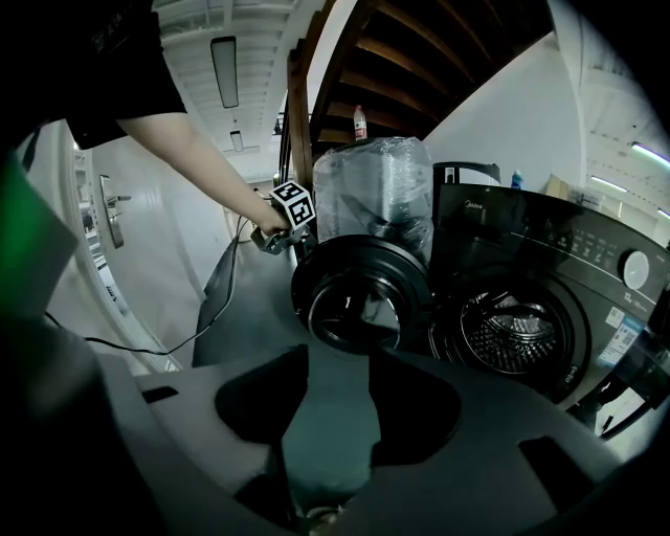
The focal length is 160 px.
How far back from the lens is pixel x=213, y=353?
0.849 m
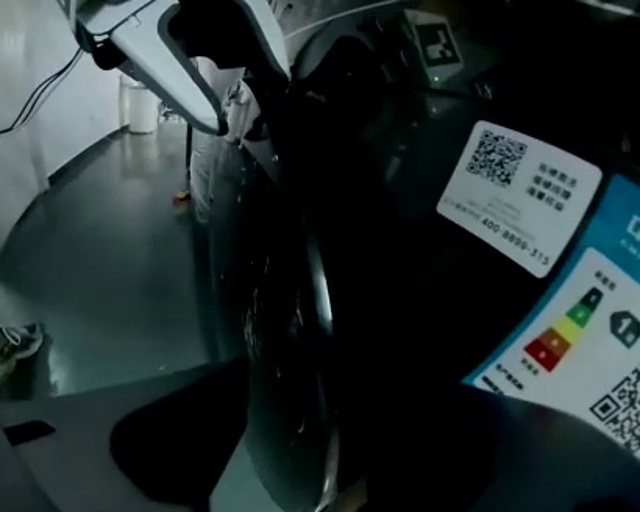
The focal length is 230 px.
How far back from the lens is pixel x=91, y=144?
1.728 m
